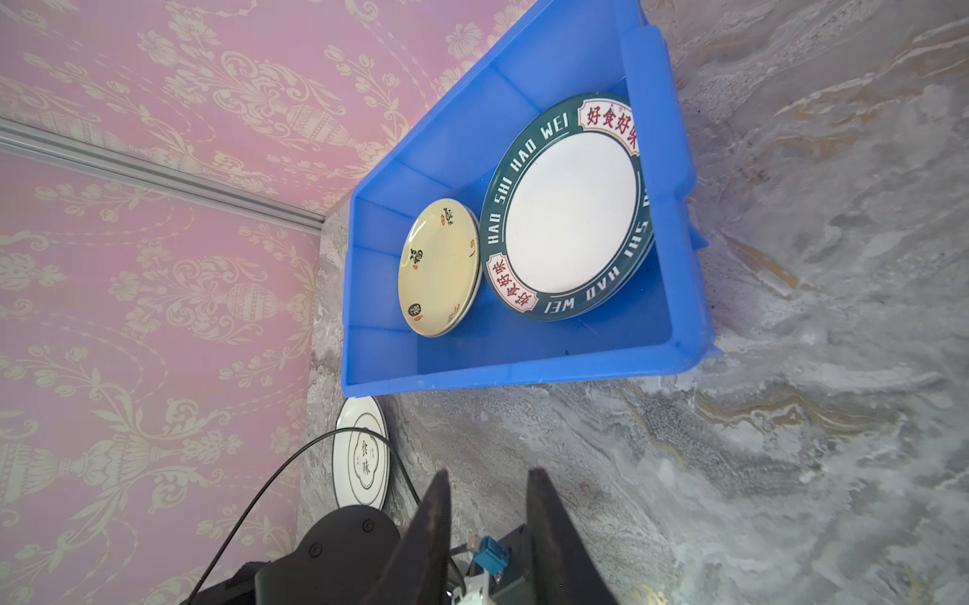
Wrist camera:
To line the gripper up with the blue plastic bin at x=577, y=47, it should move 72 millimeters to the right and 129 millimeters up.
The blue plastic bin lies ahead of the gripper tips, along the gripper axis, by 247 millimeters.
For the fingertips to be even with the cream plate at x=439, y=274, the arm must advance 321 millimeters.
With respect to the gripper tips, the lateral displacement of the cream plate at x=439, y=274 is 54 millimeters to the left.
